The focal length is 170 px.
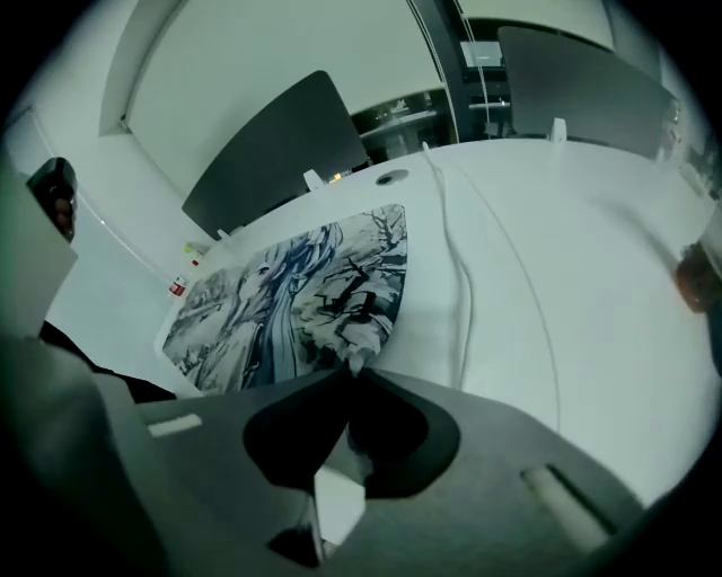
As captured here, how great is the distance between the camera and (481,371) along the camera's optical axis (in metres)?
0.09

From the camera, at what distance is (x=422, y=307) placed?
12.7cm

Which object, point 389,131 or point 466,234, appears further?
point 389,131

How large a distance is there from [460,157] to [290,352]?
0.41 m

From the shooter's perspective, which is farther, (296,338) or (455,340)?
(296,338)

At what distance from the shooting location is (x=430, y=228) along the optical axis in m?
0.17

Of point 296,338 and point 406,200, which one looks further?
point 406,200

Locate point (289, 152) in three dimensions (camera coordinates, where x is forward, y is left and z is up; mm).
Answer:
(343, 173, 334)

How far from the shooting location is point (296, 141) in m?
0.32

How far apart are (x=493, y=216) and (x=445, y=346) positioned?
5.76 inches

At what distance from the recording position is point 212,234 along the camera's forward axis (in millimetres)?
634

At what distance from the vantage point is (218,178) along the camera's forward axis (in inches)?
15.82

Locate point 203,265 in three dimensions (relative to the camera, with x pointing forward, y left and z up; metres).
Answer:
(0.610, 0.703, 0.095)

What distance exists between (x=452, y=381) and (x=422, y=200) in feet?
0.70

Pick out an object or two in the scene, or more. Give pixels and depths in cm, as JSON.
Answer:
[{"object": "desk mat", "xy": [288, 299], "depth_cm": 20.2}]

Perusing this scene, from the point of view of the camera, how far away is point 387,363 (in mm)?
114

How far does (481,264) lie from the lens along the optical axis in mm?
124

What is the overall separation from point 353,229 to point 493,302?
7.37 inches
